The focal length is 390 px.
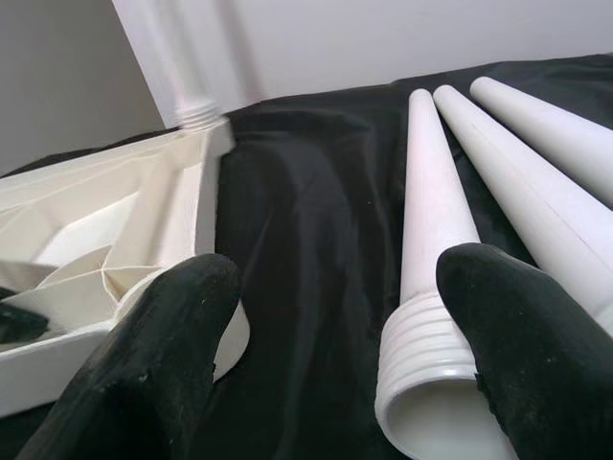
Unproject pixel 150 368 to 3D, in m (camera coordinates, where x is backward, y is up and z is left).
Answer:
(-0.059, -0.022, 0.023)

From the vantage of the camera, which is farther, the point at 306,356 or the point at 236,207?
the point at 236,207

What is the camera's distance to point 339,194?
0.269 meters

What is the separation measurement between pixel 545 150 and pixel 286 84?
1.426 ft

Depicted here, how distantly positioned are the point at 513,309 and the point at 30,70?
40.86 inches

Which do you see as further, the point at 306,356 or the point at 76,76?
the point at 76,76

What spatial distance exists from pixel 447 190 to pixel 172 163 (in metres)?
0.267

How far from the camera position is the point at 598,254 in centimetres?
12.1

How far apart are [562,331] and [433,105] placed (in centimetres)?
28.8

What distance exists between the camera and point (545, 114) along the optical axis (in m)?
0.241

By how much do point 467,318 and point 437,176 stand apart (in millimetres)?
123

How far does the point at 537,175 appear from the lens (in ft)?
0.575

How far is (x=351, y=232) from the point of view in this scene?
0.226 m

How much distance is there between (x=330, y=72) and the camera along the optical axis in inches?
22.10

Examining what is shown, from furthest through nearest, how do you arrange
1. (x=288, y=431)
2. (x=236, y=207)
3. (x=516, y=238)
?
(x=236, y=207) → (x=516, y=238) → (x=288, y=431)

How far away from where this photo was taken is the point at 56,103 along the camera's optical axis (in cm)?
85.7

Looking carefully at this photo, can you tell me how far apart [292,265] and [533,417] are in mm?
157

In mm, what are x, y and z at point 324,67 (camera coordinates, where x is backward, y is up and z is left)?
(-561, 227, -27)

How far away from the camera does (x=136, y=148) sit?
14.42 inches

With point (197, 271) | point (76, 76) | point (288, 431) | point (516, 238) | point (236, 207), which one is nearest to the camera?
point (197, 271)

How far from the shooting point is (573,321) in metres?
0.062

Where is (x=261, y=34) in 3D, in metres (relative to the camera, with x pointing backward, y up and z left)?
(-0.567, 0.277, 0.064)

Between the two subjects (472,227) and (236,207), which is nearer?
(472,227)
